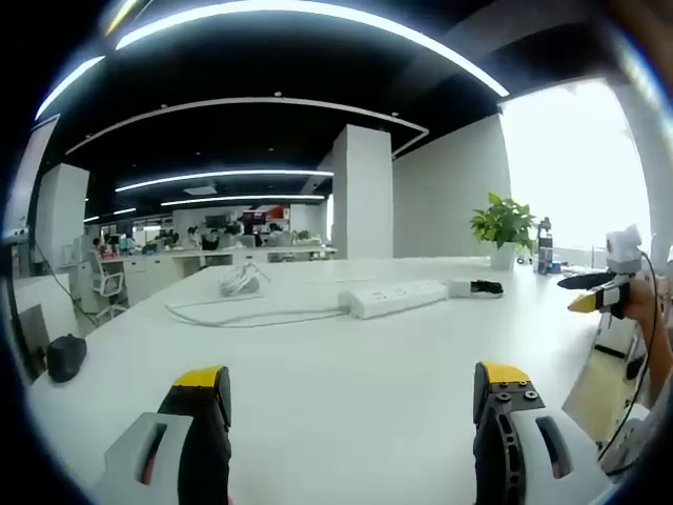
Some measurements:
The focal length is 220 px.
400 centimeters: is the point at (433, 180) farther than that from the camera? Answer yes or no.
no
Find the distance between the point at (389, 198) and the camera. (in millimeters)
3288 millimeters
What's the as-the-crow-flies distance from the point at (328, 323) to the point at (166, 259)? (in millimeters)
2686 millimeters
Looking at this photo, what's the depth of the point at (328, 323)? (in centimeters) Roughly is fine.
31 centimeters
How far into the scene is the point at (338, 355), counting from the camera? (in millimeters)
213 millimeters
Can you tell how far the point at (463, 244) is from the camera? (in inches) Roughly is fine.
106 inches
